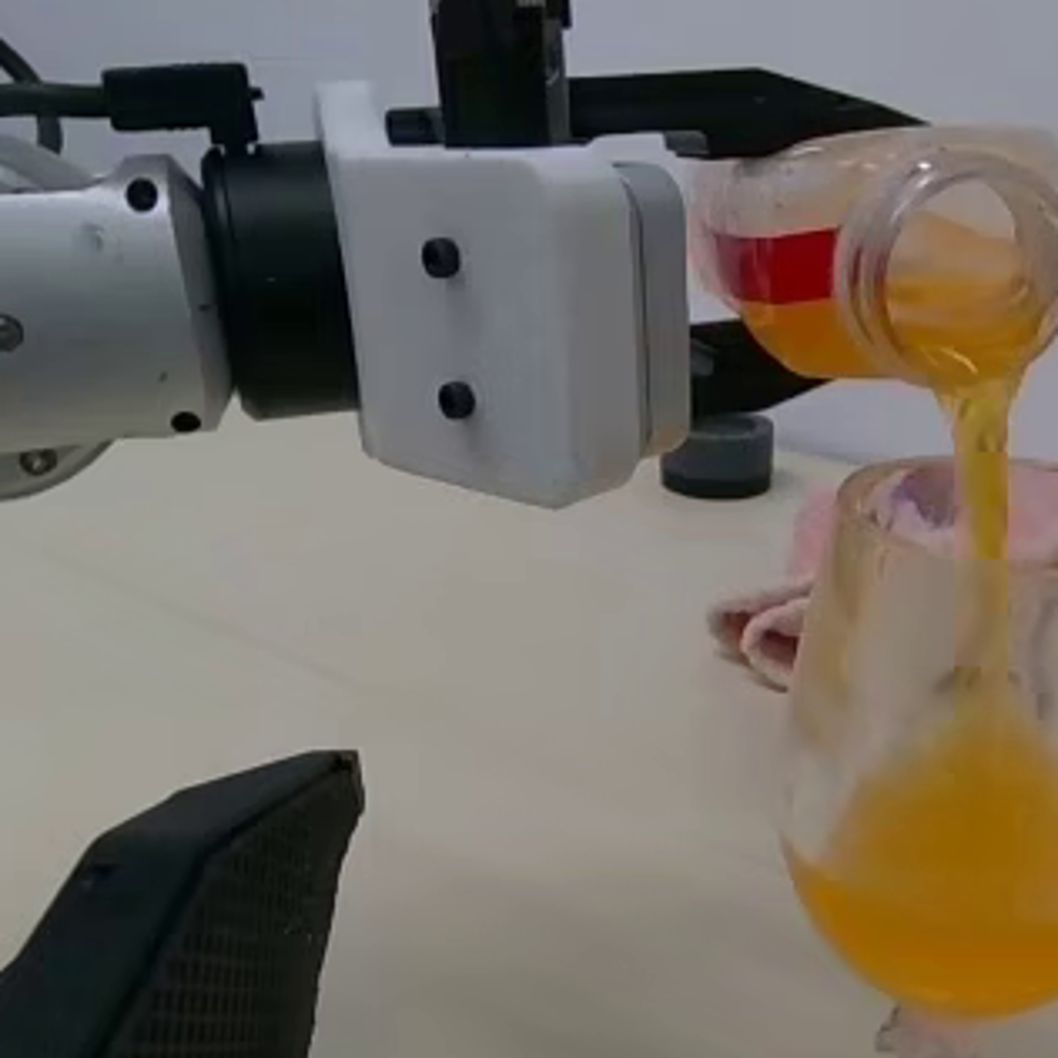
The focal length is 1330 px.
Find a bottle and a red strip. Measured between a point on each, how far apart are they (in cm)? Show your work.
Bottle: pixel (912, 256), depth: about 18.2 cm
Red strip: pixel (788, 266), depth: about 21.5 cm
Difference across the image: about 1.6 cm
Depth difference = 21.5 - 18.2 = 3.3 cm
Distance = sqrt(difference across the image^2 + depth difference^2) = sqrt(1.6^2 + 3.3^2) = 3.7 cm
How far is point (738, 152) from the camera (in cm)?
24.2
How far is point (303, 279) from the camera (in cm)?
22.2
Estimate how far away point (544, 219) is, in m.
0.182
